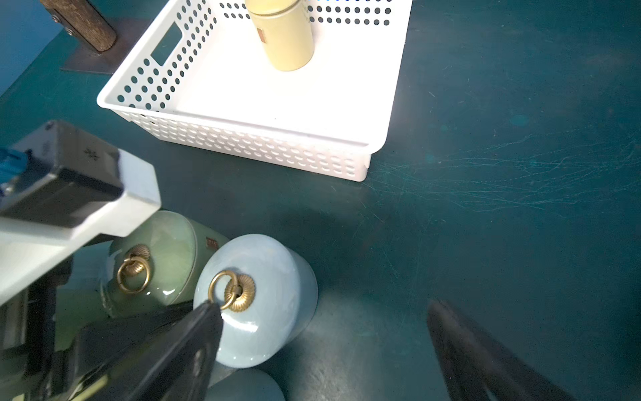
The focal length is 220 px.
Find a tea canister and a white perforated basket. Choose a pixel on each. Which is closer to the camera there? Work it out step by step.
Tea canister: at (257, 277), depth ~ 16.1 cm
White perforated basket: at (305, 119), depth ~ 32.3 cm
Compare the depths: 16.1 < 32.3
Answer: tea canister
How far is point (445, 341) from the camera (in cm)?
8.6
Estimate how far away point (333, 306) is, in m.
0.233
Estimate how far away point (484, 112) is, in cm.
29.1
